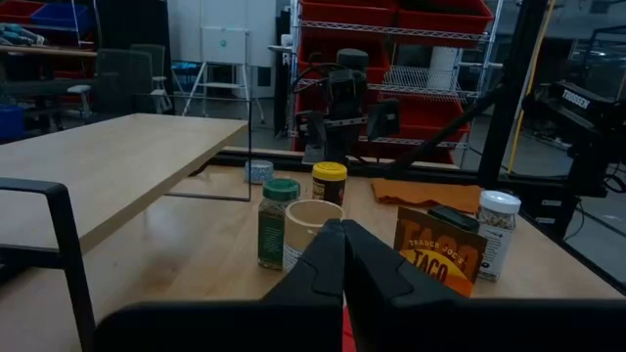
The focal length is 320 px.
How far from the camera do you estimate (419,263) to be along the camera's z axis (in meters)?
0.299

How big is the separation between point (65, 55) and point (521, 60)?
3808 millimetres

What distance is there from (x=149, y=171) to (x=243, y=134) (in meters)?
0.236

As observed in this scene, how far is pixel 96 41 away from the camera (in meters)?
3.518

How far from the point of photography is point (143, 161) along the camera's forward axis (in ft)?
1.000

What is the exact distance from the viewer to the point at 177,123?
1.570ft

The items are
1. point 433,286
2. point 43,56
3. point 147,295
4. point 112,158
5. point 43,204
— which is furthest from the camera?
point 43,56

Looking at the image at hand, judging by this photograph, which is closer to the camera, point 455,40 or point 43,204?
point 43,204

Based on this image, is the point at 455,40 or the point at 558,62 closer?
the point at 455,40

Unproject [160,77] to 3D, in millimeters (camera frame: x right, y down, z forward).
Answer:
(-1521, -1011, 3108)

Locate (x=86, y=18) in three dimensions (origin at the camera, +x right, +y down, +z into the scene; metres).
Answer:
(-2.535, -1.799, 3.476)

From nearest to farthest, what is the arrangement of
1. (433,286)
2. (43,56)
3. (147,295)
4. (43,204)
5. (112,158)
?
(433,286)
(43,204)
(112,158)
(147,295)
(43,56)

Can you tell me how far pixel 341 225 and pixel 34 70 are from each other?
168.38 inches

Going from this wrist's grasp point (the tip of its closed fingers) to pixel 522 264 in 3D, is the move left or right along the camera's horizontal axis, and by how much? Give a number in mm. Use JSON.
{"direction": "right", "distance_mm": 287}

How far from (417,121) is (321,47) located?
809 millimetres

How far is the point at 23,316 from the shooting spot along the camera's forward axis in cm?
30.9

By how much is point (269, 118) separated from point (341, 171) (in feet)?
12.981

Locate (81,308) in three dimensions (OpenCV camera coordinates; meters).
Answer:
(-0.129, 0.071, 0.174)

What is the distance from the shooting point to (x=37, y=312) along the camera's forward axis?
0.314 meters

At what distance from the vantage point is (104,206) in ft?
0.694

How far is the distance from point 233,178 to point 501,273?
1.756 ft

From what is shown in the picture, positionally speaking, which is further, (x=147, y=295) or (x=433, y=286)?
(x=147, y=295)

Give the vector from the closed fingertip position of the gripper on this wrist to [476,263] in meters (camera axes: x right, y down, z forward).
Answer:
(0.125, 0.051, 0.154)

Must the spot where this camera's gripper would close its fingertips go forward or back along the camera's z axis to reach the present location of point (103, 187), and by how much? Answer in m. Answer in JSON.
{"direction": "forward", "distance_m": 0.131}

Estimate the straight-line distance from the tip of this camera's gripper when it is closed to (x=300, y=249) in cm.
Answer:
19.1

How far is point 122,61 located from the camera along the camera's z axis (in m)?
2.641

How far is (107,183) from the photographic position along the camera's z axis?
24.9 cm
